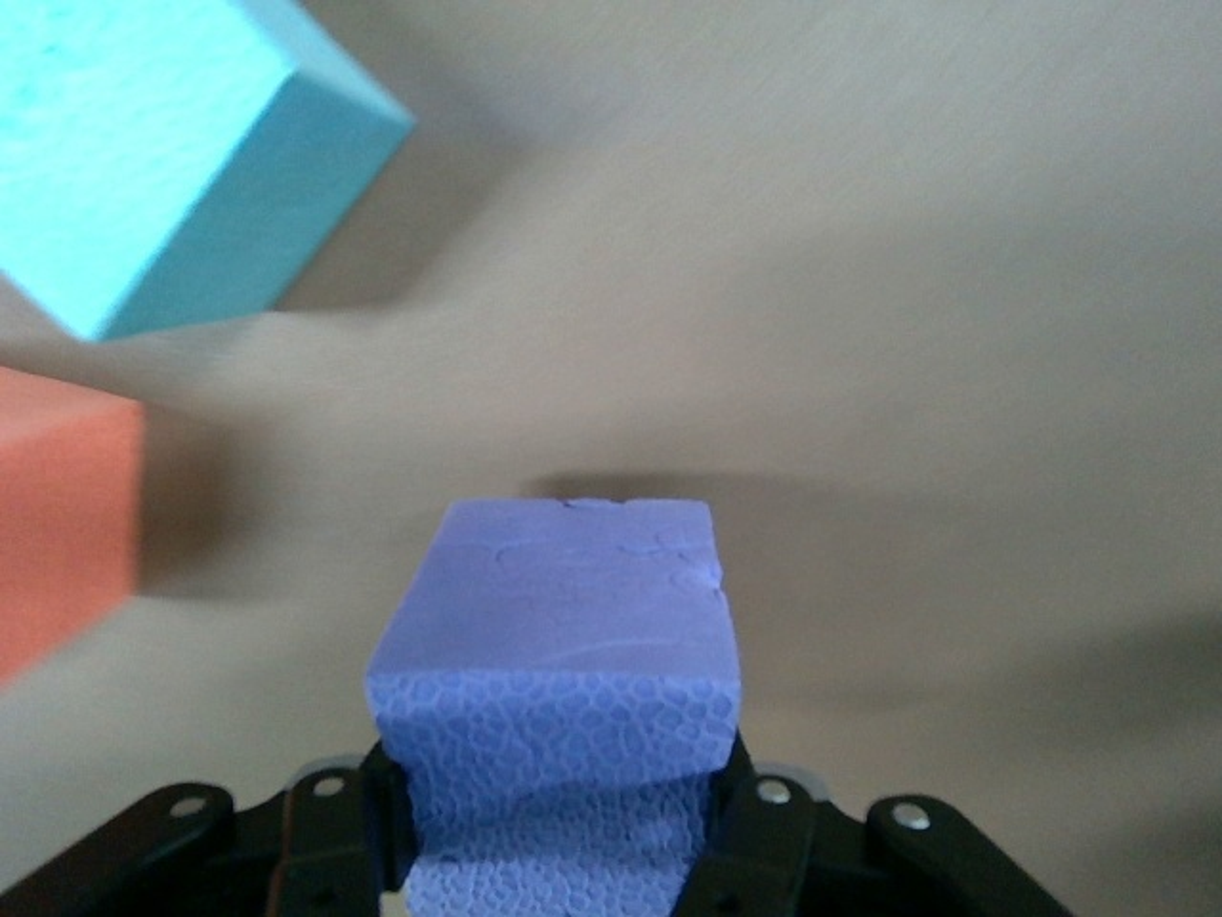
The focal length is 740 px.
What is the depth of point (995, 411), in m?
0.18
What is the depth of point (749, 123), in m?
0.16
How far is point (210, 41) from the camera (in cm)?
10.7
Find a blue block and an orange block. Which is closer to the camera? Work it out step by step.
Blue block: at (188, 142), depth ≈ 11.2 cm
Orange block: at (69, 438), depth ≈ 16.7 cm
Compare the depths: 11.2 < 16.7
Answer: blue block
